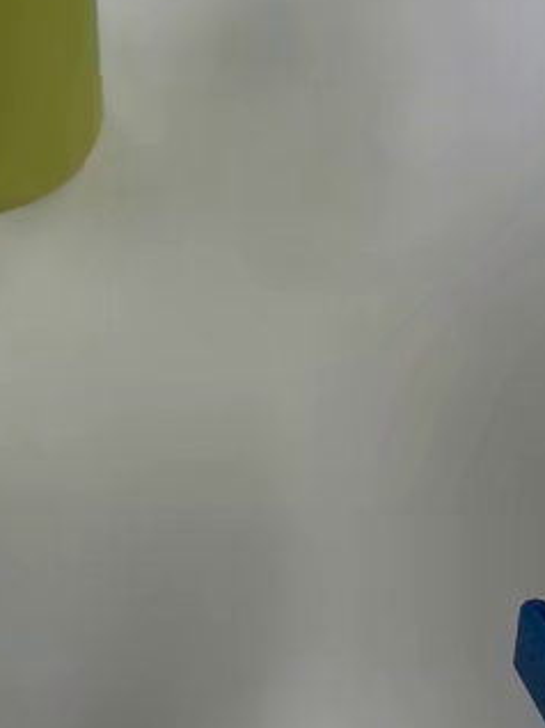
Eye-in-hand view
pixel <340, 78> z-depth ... 0.596 m
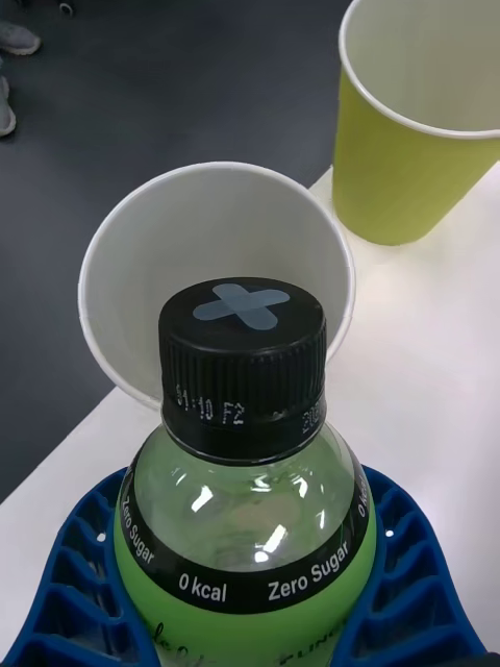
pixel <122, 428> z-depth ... 0.501 m
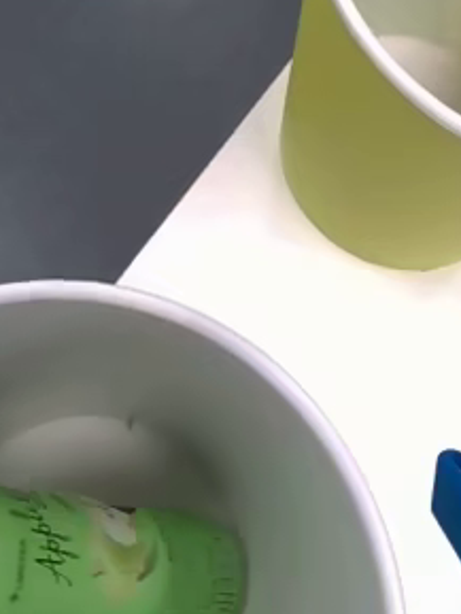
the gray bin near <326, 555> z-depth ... 0.306 m
